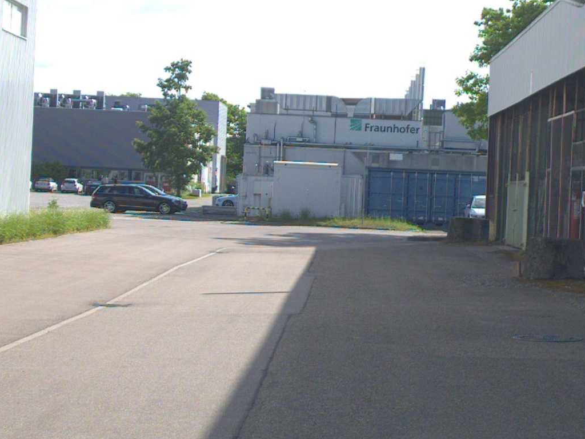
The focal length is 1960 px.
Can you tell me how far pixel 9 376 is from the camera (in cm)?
1569

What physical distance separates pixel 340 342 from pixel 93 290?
9812mm

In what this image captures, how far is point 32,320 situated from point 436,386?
25.7 feet

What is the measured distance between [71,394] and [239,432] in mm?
2375

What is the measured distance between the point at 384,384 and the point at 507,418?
2.26m

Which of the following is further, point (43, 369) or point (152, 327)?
point (152, 327)

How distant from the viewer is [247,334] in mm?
20333

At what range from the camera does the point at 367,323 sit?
22.1 m

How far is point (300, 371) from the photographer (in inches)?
645

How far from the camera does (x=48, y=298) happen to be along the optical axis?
26.3 metres

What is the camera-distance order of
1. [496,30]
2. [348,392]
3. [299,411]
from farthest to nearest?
[496,30], [348,392], [299,411]

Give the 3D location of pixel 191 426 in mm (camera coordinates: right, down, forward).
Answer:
(-651, 1322, 12607)

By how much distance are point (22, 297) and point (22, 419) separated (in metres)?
13.3

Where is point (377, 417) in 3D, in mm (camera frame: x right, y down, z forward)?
(575, 1324, 13197)

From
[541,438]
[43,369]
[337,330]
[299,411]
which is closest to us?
[541,438]

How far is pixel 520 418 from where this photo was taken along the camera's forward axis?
13180 mm

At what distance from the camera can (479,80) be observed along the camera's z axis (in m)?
71.5

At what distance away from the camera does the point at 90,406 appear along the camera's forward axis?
13.6 meters

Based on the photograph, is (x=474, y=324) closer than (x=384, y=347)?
No

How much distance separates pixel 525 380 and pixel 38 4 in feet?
150

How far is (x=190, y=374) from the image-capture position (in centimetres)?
1595

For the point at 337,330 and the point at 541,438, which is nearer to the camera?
the point at 541,438

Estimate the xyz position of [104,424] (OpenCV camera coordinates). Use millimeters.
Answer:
(-1213, 1316, 12626)
